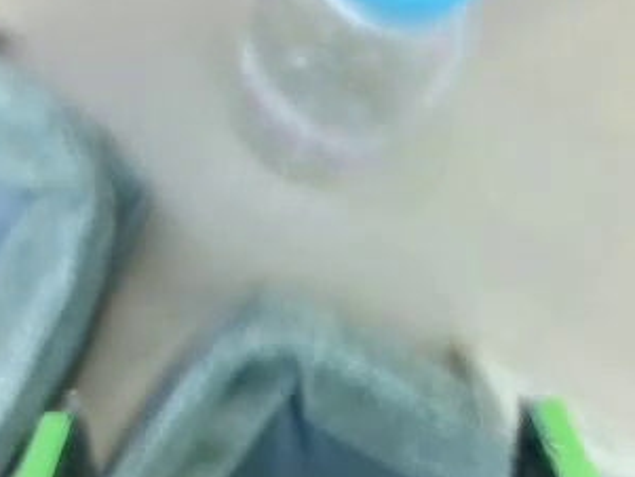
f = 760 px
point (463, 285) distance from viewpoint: 0.292 m
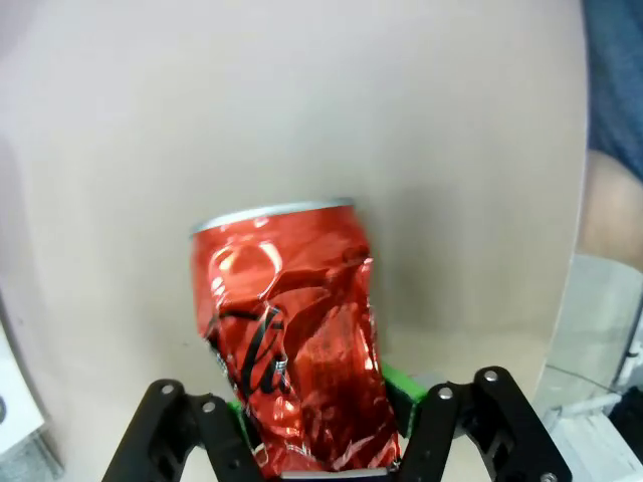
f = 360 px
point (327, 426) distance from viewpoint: 0.101 m
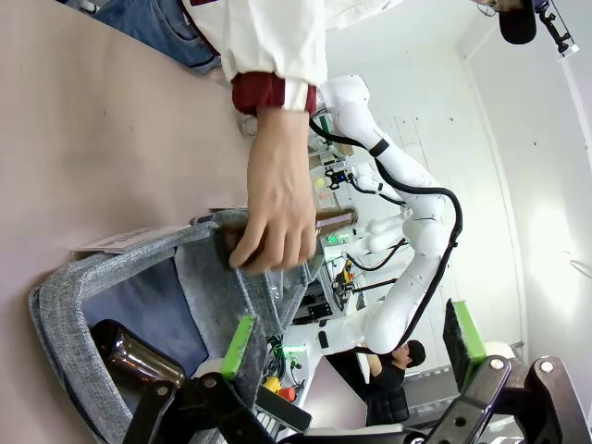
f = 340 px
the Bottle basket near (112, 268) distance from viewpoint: 0.254 m
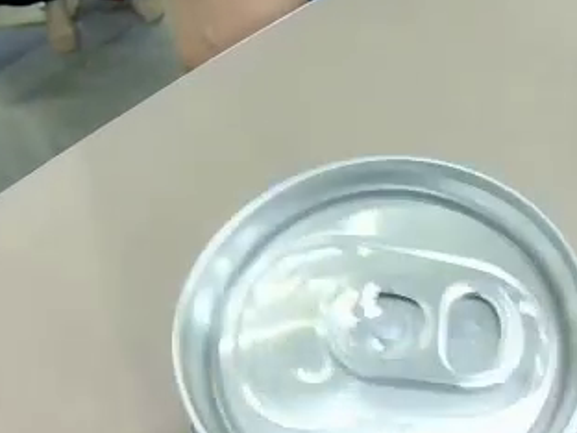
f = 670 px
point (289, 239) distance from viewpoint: 0.108 m
